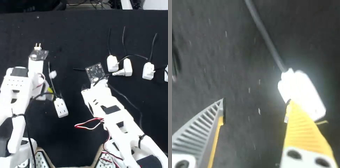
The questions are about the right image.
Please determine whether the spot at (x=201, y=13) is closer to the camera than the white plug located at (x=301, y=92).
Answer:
yep
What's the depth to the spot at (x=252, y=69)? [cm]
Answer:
16.8 cm
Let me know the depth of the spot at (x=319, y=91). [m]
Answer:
0.181 m
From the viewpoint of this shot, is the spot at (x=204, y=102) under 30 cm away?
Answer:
yep
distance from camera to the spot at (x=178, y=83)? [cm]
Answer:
16.5 cm
